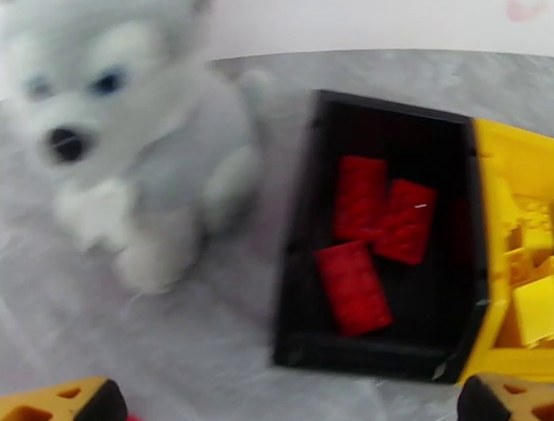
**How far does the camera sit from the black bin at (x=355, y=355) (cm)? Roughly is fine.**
Approx. 23 centimetres.

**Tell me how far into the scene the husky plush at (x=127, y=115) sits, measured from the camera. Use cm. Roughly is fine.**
Approx. 17 centimetres.

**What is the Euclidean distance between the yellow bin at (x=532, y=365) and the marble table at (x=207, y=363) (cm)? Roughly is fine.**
Approx. 22 centimetres.

